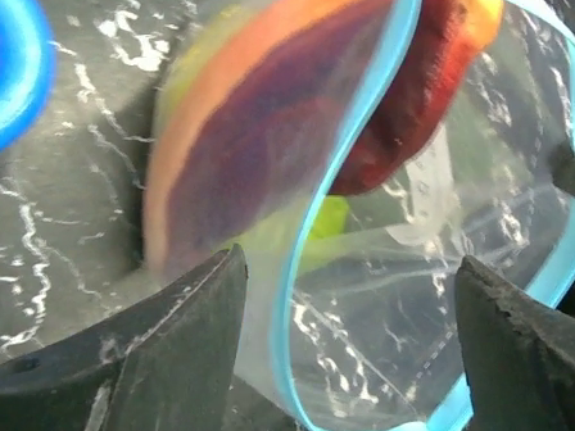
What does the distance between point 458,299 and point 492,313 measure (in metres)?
0.029

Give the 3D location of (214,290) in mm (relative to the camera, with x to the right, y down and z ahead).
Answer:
(-15, 16, 119)

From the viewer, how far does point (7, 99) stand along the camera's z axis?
0.704 ft

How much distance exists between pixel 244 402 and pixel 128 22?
0.266m

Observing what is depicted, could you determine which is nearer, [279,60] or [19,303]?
[279,60]

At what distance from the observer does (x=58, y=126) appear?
0.342m

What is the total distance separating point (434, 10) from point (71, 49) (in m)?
0.258

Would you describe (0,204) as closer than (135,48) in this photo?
Yes

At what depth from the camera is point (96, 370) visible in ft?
0.248

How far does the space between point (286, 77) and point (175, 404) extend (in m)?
0.127

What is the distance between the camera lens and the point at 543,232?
0.636ft

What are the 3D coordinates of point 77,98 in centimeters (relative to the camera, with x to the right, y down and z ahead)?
(-12.4, -7.1, 34.6)

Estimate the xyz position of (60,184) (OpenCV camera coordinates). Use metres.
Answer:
(-0.131, -0.019, 0.342)

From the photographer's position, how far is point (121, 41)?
358mm

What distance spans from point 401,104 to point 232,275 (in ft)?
0.266

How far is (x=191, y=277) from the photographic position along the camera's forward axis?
125mm

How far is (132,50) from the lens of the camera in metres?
0.361

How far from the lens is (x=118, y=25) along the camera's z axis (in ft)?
1.171

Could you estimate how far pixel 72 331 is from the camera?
34.6 cm

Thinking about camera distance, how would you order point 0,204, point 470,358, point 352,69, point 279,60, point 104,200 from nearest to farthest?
point 470,358 → point 352,69 → point 279,60 → point 0,204 → point 104,200

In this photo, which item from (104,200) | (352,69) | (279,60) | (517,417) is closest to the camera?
(517,417)

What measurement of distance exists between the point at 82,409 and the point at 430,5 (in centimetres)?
13.7

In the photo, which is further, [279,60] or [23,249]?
[23,249]
